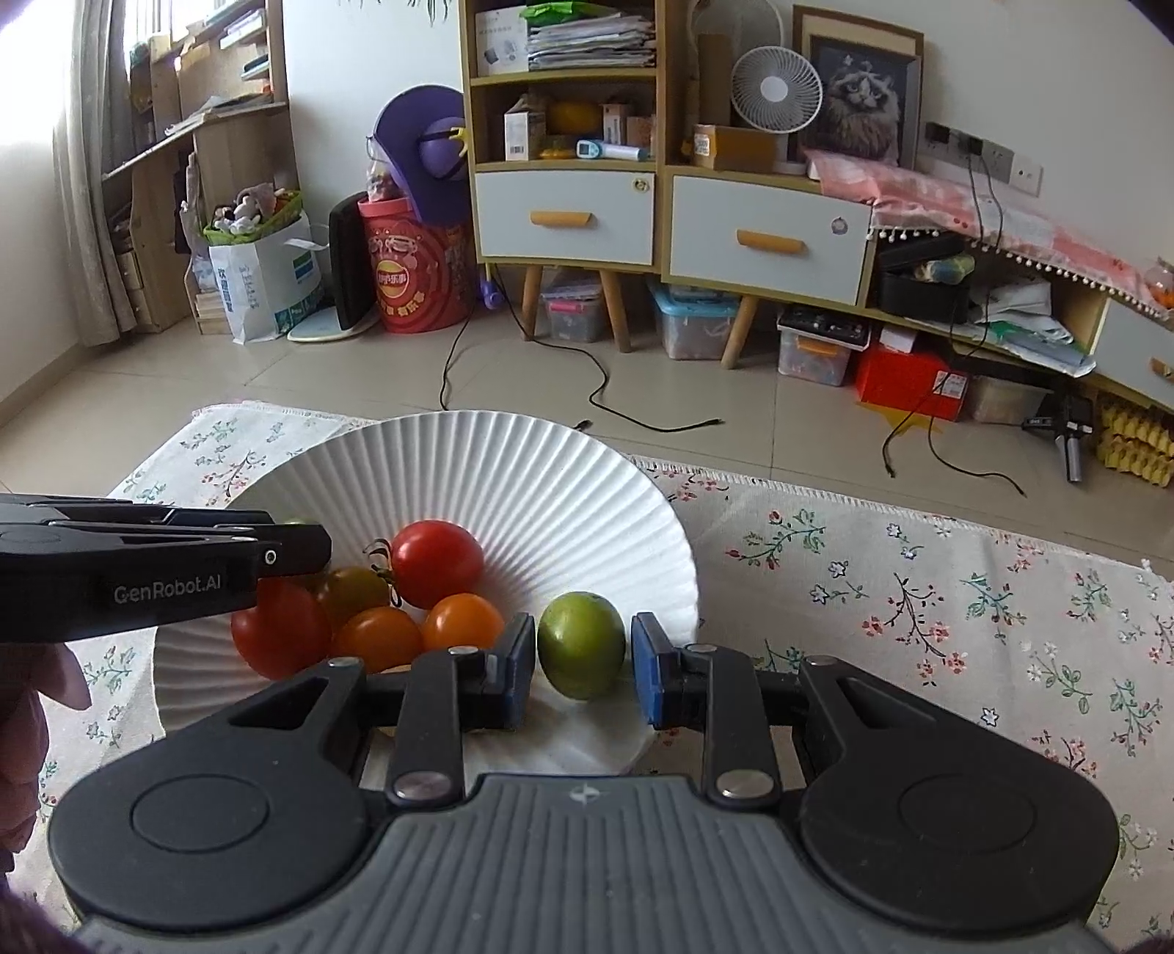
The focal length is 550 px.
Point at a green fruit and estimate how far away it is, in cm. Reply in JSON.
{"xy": [582, 644], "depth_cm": 12.7}
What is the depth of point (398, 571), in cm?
19.6
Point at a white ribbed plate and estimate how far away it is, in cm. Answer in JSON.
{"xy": [514, 470], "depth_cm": 24.2}
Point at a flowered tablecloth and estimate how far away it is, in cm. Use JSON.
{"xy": [918, 588], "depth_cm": 22.1}
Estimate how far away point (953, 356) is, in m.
0.84
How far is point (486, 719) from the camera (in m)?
0.09
